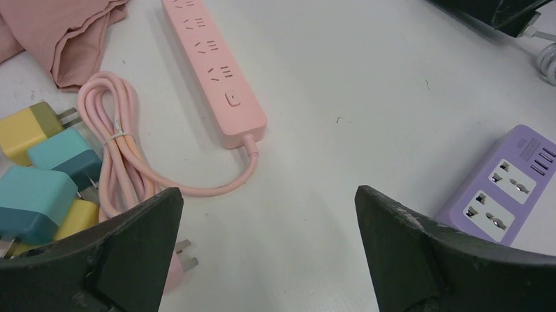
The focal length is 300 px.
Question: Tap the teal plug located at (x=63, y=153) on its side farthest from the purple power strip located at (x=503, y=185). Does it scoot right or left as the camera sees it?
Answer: Right.

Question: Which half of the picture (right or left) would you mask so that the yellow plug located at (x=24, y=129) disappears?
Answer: Left.

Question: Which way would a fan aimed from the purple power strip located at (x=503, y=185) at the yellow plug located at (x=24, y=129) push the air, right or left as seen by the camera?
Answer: Left.

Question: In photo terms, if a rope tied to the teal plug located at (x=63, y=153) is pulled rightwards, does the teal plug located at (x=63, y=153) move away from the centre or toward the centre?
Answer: Toward the centre.

